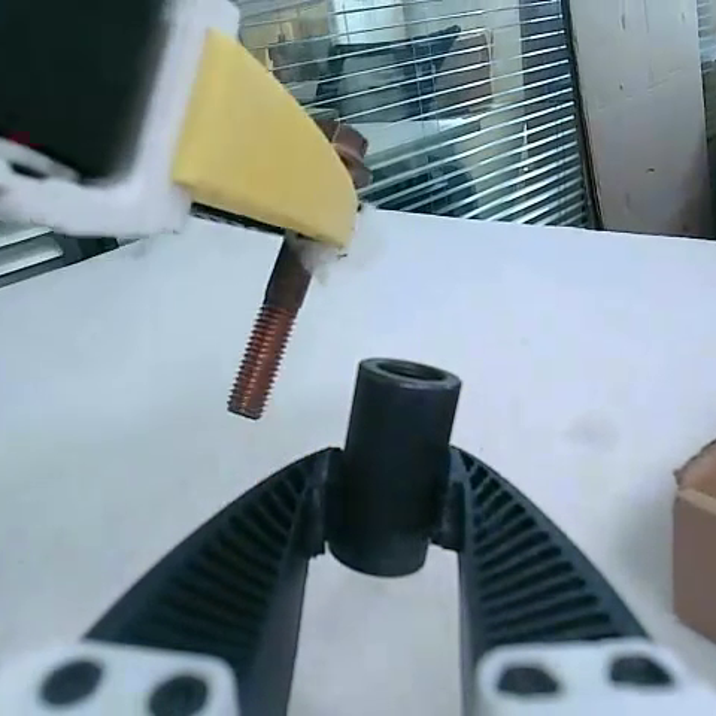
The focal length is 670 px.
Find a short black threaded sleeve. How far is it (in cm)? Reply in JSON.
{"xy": [397, 449], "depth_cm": 11.7}
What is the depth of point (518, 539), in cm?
10.1
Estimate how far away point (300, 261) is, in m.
0.166
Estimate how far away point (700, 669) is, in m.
0.164
